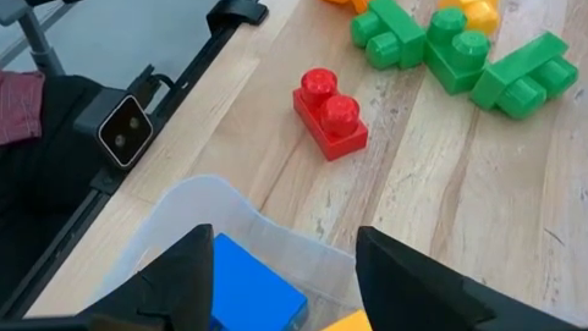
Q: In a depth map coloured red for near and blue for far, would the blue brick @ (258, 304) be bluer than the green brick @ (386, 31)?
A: no
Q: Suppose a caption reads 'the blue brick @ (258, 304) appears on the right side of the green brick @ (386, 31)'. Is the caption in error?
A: yes
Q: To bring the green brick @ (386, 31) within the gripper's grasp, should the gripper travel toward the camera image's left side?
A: no
